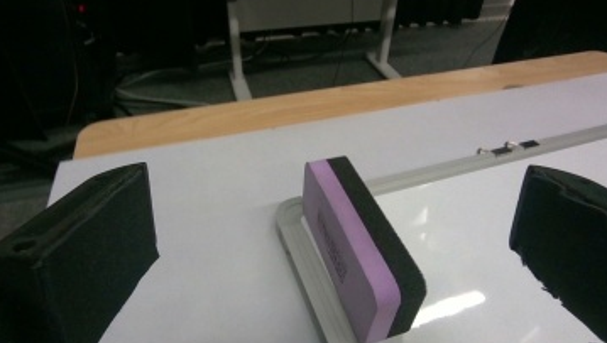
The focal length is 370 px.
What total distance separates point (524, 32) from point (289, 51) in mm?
1210

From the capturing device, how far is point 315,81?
1853mm

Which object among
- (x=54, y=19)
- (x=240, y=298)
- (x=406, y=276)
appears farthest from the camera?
(x=54, y=19)

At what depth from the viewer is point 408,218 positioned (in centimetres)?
27.2

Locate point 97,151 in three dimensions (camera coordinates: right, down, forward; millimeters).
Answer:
(-212, -21, 372)

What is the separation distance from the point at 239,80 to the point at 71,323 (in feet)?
5.650

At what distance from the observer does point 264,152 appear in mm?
343

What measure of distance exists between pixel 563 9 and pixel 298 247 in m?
1.339

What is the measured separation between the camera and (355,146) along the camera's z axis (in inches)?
13.98

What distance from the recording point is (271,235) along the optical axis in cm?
26.9

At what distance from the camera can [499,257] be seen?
24.8cm

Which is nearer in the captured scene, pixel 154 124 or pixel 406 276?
pixel 406 276

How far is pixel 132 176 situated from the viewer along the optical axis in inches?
3.15

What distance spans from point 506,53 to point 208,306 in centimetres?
154.6

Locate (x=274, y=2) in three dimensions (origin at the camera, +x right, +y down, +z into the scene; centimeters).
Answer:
(-13.0, -76.6, 164.2)

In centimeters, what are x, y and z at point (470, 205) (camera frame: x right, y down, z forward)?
(12.9, 2.6, 28.5)

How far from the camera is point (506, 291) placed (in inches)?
9.02

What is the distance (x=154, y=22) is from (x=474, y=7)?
201.9 cm

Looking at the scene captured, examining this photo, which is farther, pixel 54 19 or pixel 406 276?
pixel 54 19

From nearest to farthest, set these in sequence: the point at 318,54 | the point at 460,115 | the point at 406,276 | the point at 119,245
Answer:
the point at 119,245 < the point at 406,276 < the point at 460,115 < the point at 318,54

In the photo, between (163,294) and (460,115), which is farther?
(460,115)

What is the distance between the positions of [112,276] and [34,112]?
133.8cm

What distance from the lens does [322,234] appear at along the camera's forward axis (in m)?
0.235
